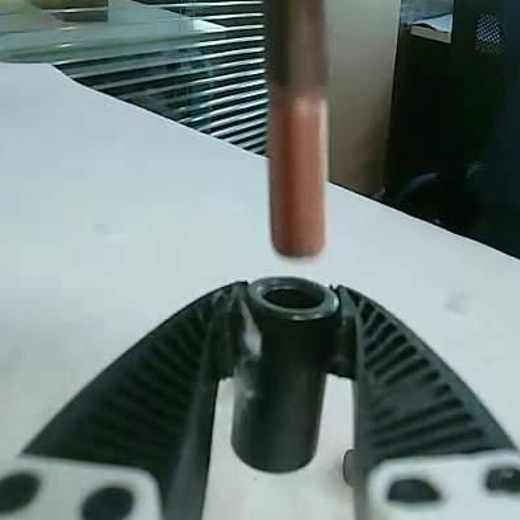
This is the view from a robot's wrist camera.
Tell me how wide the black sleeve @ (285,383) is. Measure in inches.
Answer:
About 0.8 inches.
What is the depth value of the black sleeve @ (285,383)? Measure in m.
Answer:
0.121 meters or so.
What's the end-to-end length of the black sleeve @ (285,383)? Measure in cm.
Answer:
Best guess, 4.2 centimeters.
